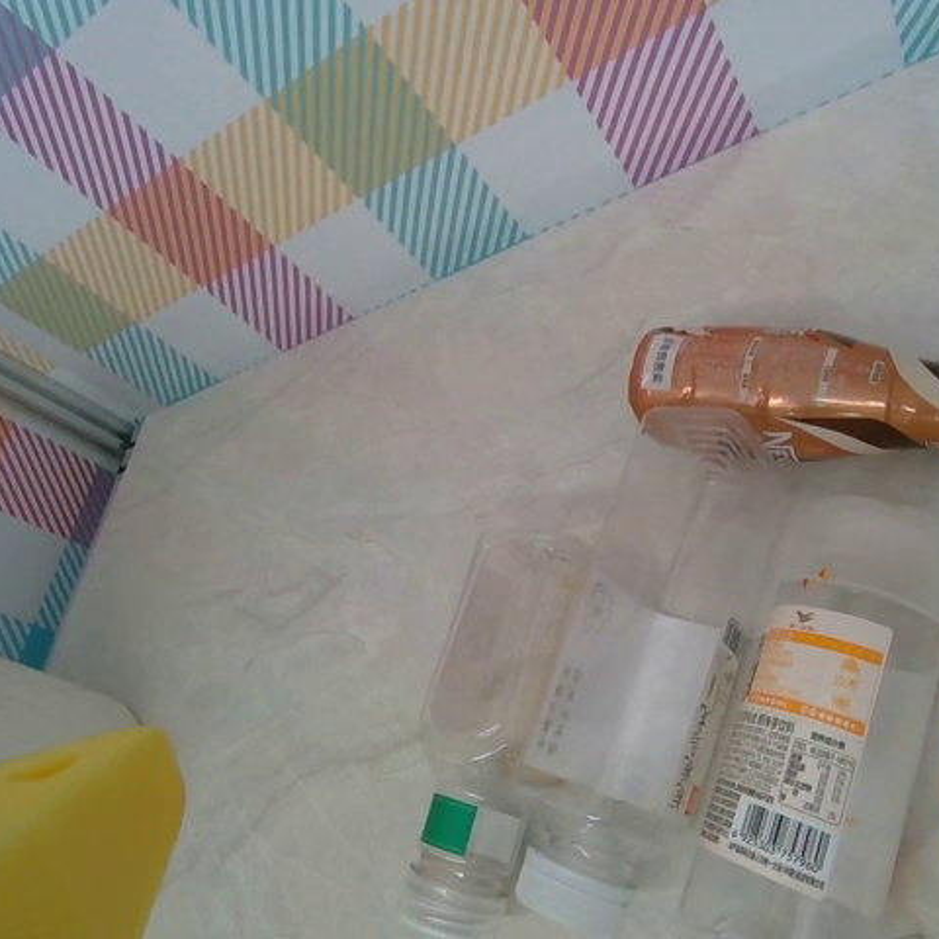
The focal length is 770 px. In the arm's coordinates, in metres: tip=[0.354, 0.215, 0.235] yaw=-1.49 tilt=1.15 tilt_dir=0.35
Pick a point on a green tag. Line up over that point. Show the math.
Green tag: pixel (448, 822)
Going straight down, the gripper lands at: (894, 915)
Gap right in the image ≈ -0.153 m
Gap up in the image ≈ 0.039 m
Image right, in the arm's axes = (cos(yaw), sin(yaw)) = (cos(-1.49), sin(-1.49)) = (0.081, -0.997)
Image up, in the arm's axes = (-sin(yaw), cos(yaw)) = (0.997, 0.081)
Move = gap right × image right + gap up × image up = -0.153 × (0.081, -0.997) + 0.039 × (0.997, 0.081) = (0.026, 0.156) m
Goal = tip + move = (0.354, 0.215) + (0.026, 0.156) = (0.380, 0.371) m
Distance to move = √(0.026² + 0.156²) = 0.158 m
Lined up to begin with (within 0.02 m)? 0.158 ≥ 0.02, so no
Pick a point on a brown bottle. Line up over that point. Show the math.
Brown bottle: pixel (822, 396)
Going straight down, the gripper lands at: (894, 915)
Gap right in the image ≈ 0.023 m, after correcting for the viewing angle (in raw pixels, the point is left of the landing spot)
Gap up in the image ≈ 0.174 m
Image right, in the arm's axes = (cos(yaw), sin(yaw)) = (cos(-1.49), sin(-1.49)) = (0.081, -0.997)
Image up, in the arm's axes = (-sin(yaw), cos(yaw)) = (0.997, 0.081)
Move = gap right × image right + gap up × image up = 0.023 × (0.081, -0.997) + 0.174 × (0.997, 0.081) = (0.175, -0.009) m
Goal = tip + move = (0.354, 0.215) + (0.175, -0.009) = (0.529, 0.206) m
Distance to move = √(0.175² + (-0.009)²) = 0.175 m
Lined up to begin with (within 0.02 m)? 0.175 ≥ 0.02, so no
